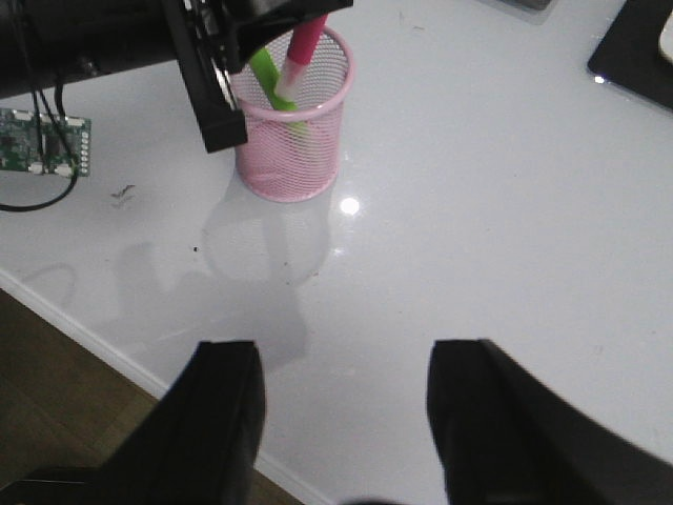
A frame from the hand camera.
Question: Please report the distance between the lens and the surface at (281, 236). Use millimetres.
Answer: 378 millimetres

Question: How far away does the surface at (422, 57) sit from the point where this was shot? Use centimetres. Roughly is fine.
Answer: 48 centimetres

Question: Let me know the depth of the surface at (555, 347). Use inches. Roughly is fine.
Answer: 14 inches

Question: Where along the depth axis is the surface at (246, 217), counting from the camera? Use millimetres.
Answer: 384 millimetres

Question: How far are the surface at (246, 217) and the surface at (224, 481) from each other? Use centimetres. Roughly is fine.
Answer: 31 centimetres

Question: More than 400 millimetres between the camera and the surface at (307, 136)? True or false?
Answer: false

